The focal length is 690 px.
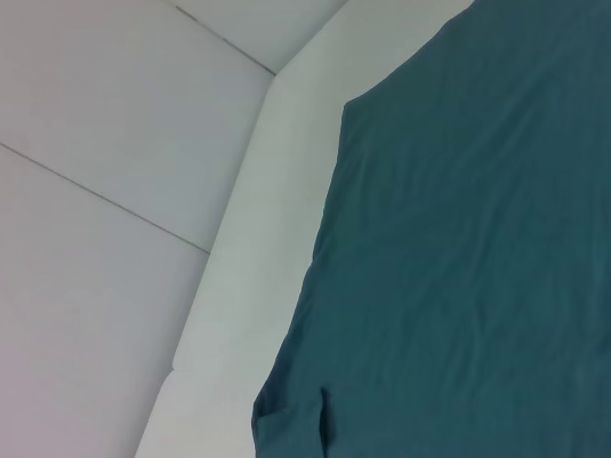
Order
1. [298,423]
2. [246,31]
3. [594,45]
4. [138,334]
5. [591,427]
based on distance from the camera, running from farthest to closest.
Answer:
[246,31], [138,334], [298,423], [594,45], [591,427]

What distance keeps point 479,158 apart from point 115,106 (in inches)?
27.46

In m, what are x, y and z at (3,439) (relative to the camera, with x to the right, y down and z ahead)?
(-0.373, 0.261, 0.877)

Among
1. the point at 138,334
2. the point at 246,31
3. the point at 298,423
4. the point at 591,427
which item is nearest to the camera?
the point at 591,427

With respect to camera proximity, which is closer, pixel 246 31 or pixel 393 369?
pixel 393 369

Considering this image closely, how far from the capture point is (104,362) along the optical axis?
964mm

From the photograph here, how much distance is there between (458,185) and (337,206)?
21.0 centimetres

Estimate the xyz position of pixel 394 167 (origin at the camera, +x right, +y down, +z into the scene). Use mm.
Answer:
(88, -61, 684)

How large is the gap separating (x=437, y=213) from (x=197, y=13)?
30.05 inches

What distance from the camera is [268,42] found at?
122.1 cm

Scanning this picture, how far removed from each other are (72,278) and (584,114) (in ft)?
2.416

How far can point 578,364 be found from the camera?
370 mm

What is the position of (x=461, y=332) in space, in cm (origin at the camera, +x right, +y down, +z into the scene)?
(10.6, 7.1, 46.8)

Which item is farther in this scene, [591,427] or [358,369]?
[358,369]

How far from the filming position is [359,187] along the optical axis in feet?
2.387

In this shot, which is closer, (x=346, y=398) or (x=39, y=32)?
(x=346, y=398)

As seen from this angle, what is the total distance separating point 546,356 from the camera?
392mm

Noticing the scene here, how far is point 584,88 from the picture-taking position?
1.593ft

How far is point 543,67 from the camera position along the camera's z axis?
0.543 meters

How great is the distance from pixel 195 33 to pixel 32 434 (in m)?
0.687

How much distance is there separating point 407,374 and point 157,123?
2.454 ft

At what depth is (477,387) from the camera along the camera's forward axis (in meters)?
0.429

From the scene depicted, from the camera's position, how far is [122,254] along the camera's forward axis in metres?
1.028
